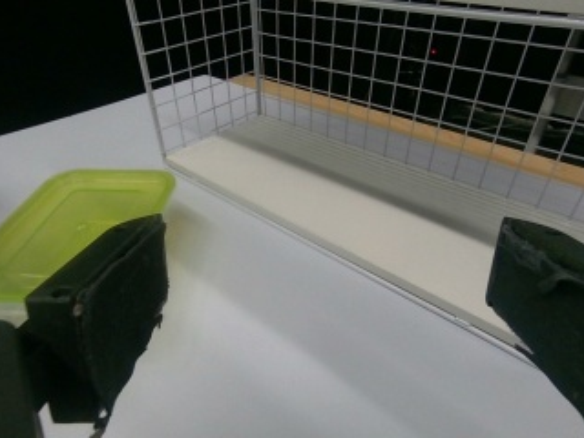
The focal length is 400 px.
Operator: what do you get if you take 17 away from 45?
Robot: 28
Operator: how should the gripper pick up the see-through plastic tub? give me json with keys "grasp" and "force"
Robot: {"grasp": "pinch one side wall at the rim", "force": "gentle, so the thin plastic doesn't bend"}
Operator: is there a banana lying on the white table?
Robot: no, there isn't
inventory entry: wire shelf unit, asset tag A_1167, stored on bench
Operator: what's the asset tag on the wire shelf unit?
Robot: A_1167
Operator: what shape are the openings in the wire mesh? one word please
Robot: rectangular
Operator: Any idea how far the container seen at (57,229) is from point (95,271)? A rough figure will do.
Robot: 29 cm
